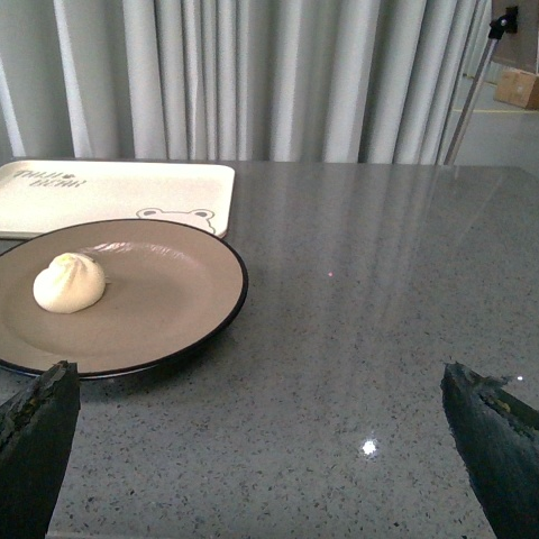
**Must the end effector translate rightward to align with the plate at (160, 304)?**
no

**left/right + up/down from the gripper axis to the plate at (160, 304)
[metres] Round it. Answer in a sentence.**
The in-plane displacement from the gripper axis to the plate at (160, 304) amounts to 0.05 metres to the left and 0.14 metres down.

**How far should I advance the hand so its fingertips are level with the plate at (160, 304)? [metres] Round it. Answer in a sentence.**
Measured along the approach axis, the fingertips are short of the plate at (160, 304) by 0.24 metres.

